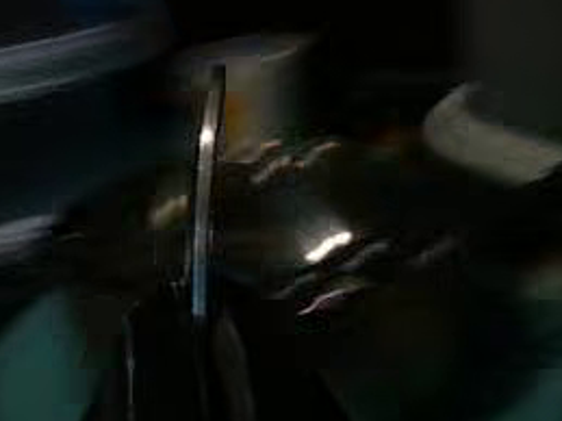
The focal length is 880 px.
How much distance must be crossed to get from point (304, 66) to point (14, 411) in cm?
32.0

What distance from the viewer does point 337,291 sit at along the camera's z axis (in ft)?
0.869

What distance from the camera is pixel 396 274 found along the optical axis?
0.891 feet

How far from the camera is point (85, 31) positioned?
0.465 m

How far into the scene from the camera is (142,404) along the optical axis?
3.24 inches

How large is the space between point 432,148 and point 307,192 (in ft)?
0.484

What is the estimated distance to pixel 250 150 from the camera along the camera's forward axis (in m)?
0.380

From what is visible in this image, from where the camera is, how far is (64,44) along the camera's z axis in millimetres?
457

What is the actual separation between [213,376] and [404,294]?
18.8 cm

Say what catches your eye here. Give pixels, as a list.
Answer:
- thin metal utensil (205,196)

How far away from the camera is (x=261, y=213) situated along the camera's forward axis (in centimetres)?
34.9

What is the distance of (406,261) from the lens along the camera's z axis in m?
0.278

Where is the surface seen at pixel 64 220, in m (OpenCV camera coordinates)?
(-0.085, 0.004, 0.334)

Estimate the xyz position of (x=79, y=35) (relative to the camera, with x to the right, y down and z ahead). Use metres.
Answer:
(-0.109, -0.095, 0.462)
